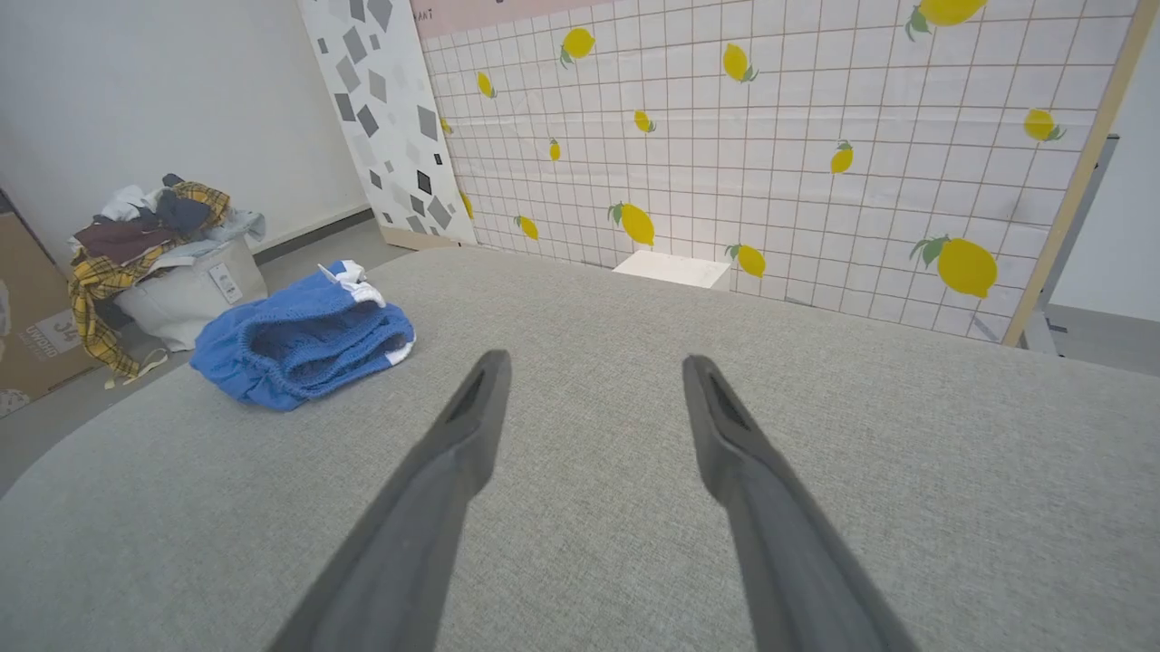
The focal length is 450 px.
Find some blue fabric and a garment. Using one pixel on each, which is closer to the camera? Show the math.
Blue fabric: at (292, 345), depth ≈ 33.2 cm
Garment: at (102, 277), depth ≈ 108.5 cm
Compare the depths: 33.2 < 108.5
Closer: blue fabric
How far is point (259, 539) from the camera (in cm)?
23.9
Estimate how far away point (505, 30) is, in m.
0.941
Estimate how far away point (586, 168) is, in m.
1.007
